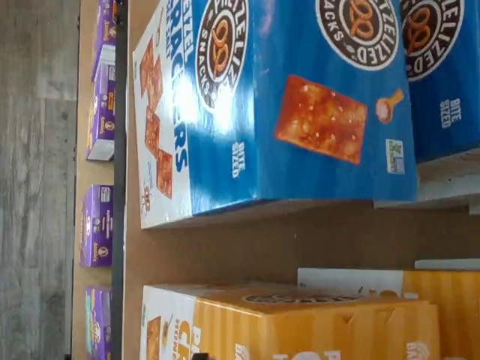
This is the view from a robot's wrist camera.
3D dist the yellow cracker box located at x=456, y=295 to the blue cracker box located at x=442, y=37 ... 13.2 centimetres.
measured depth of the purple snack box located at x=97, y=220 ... 76.4 centimetres.
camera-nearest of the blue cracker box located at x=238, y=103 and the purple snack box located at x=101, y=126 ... The blue cracker box.
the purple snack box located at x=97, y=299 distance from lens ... 78.5 centimetres.
